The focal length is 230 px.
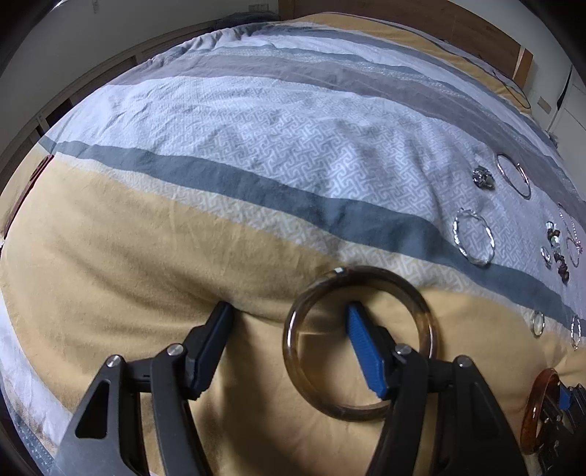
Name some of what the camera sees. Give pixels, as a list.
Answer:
- smoky brown bangle [361, 342]

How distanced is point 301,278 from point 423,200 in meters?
0.091

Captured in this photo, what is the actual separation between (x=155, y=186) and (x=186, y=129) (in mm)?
71

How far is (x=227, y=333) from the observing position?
9.2 centimetres

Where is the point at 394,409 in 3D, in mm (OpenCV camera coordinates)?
(30, 47, 47)

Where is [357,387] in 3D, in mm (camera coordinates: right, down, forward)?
(30, 62, 82)

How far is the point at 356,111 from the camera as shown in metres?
0.173

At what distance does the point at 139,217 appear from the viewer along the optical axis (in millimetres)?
113

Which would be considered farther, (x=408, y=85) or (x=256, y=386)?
(x=408, y=85)

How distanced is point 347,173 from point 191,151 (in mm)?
110

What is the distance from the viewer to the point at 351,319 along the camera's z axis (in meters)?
0.095

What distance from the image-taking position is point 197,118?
16.8 centimetres

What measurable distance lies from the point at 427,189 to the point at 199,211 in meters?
0.142

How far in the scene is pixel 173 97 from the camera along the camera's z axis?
7.96 inches

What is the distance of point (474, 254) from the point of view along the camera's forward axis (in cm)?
10.5

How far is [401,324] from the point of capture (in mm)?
94

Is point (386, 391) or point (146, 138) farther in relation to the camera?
point (146, 138)

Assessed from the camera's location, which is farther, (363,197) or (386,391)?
(363,197)
